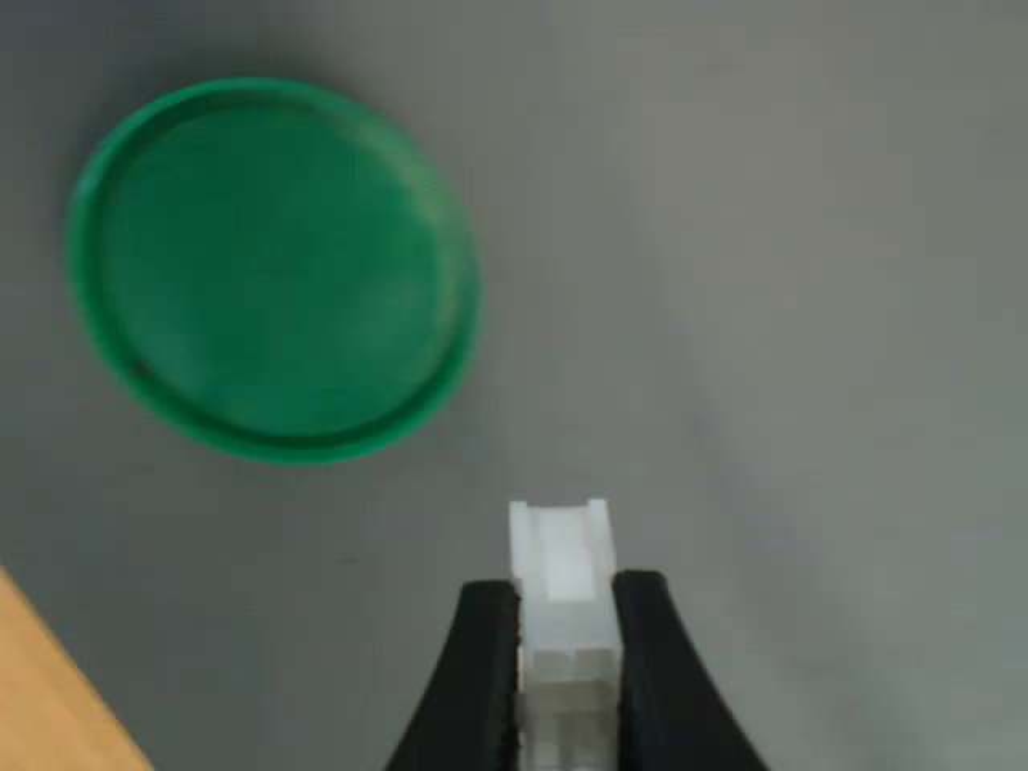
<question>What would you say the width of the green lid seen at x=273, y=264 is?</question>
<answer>8.9 centimeters.</answer>
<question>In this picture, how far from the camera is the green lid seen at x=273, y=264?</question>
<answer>21.8 centimeters.</answer>
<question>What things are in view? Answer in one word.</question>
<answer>Disc</answer>
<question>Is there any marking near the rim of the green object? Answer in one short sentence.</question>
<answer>Yes, there is a small dark spot near its lower-left rim.</answer>
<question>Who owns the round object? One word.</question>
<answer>Unknown</answer>
